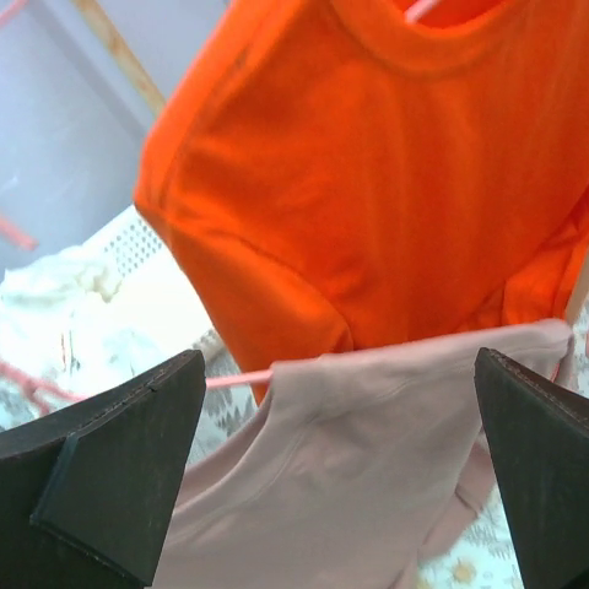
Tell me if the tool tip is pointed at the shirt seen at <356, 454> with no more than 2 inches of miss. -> nope
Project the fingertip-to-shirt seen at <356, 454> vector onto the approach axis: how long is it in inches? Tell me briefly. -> 0.8 inches more.
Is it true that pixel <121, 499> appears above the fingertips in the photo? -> Nope.
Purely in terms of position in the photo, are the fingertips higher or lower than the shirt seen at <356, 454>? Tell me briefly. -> The fingertips are higher in the photo.
